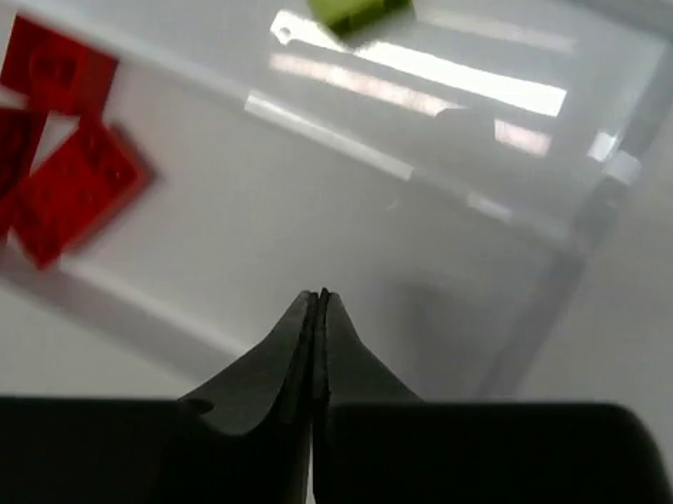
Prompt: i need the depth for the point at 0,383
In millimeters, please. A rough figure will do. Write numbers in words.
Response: two hundred eighty-five millimetres

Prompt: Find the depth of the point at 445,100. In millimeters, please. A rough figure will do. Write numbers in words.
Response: two hundred twelve millimetres

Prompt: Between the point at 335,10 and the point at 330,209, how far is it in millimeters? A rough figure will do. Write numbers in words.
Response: seventy-seven millimetres

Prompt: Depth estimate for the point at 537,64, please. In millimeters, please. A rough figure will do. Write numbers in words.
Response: two hundred three millimetres

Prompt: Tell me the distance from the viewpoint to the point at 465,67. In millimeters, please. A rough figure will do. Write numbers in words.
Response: two hundred eight millimetres

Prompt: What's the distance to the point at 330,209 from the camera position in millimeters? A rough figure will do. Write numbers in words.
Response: two hundred thirty millimetres

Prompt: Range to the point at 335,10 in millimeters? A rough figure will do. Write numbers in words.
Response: one hundred eighty-six millimetres

